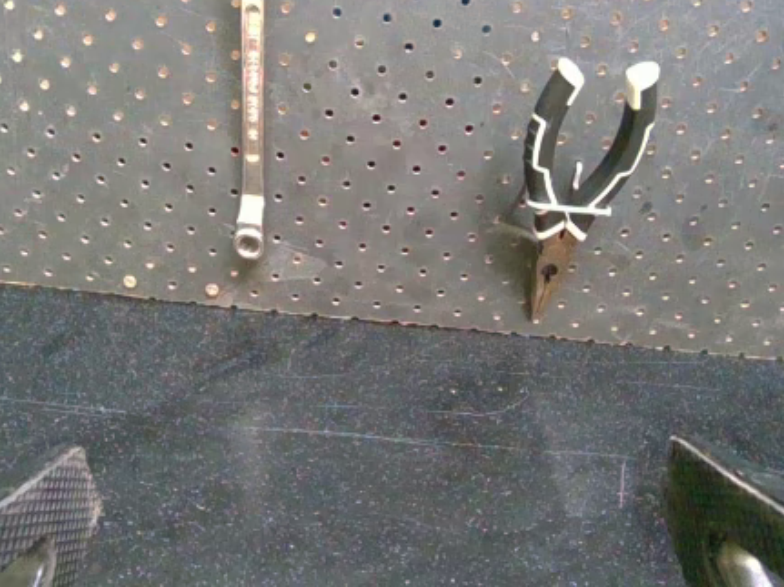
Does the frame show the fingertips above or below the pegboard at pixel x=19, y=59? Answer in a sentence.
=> The fingertips appear below the pegboard at pixel x=19, y=59 in the frame.
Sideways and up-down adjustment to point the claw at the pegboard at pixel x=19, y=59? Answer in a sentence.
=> The offset is 20.1 centimeters to the left and 3.1 centimeters up.
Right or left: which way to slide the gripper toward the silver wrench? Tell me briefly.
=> Going by the photo, left.
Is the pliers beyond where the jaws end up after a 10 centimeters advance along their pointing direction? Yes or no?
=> Yes.
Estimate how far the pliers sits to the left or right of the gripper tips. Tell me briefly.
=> Estimate: 9.2 centimeters to the right.
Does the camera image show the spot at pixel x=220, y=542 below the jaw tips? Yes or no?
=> Yes.
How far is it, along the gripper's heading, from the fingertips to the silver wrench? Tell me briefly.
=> Around 24.1 centimeters to go.
